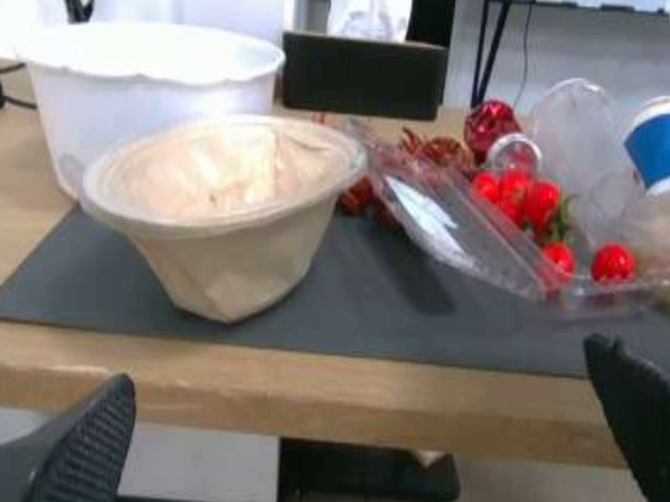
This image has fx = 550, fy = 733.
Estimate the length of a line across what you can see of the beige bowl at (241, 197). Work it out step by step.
Actual size ≈ 12.1 cm
Edge pixels: (175, 129), (308, 266)
Size in pixels = √((308 - 175)² + (266 - 129)²) = 191 px
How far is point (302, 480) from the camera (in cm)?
118.9
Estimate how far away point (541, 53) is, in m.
2.664
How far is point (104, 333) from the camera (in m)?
0.303
